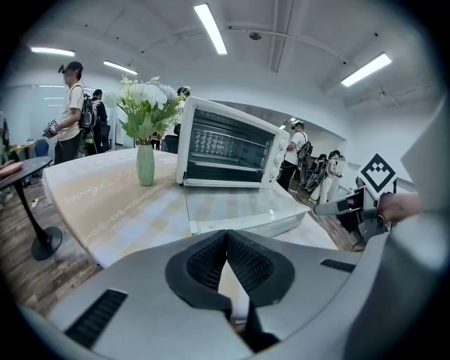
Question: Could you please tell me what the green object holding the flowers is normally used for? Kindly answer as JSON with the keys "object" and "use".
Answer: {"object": "vase", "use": "holding and displaying flowers"}

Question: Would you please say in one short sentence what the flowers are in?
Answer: The flowers are in a slim green vase.

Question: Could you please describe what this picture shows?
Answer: A wide-angle view past a gripper shows a table with a checked cloth, a white toaster oven and a vase of flowers, with several people standing in the room behind.

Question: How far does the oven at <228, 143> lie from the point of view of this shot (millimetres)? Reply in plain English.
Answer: Estimated at 348mm.

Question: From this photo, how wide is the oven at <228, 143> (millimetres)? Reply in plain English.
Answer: Maybe 267mm.

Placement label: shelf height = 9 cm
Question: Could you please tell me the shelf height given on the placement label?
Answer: 9 cm

